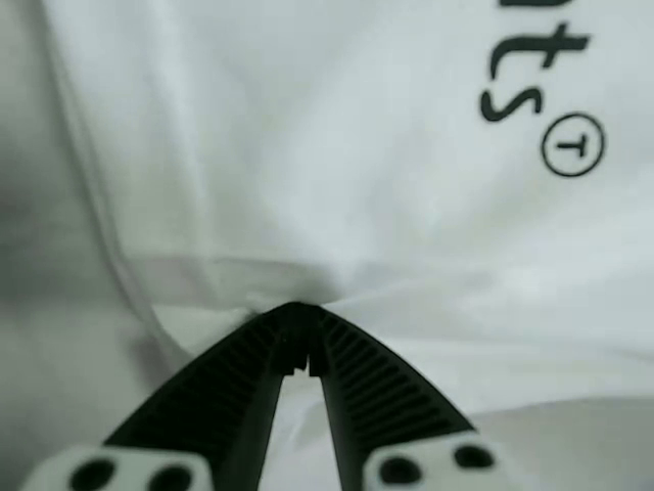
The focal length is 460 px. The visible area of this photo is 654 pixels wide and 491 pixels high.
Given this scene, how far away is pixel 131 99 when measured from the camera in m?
0.112

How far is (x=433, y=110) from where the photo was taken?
0.403 feet

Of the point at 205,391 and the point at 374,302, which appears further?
the point at 374,302

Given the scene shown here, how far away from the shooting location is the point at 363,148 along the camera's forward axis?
4.94 inches

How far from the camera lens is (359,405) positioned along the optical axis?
9.4cm

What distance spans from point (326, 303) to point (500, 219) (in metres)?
0.057

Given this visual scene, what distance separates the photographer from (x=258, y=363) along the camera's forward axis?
0.354 feet

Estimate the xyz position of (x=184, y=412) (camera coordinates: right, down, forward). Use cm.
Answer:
(-2.6, 3.4, 9.1)

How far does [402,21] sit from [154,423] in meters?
0.103

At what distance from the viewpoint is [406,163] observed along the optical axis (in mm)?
129

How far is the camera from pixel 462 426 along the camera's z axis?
0.089 metres

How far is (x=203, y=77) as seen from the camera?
0.372 feet

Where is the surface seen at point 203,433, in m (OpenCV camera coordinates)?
(-0.021, 0.036, 0.086)

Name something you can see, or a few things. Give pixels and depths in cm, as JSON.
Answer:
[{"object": "shirt", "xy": [337, 174], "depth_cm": 12.9}]

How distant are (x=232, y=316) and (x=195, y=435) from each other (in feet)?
0.185

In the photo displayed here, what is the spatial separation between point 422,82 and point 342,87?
21 mm
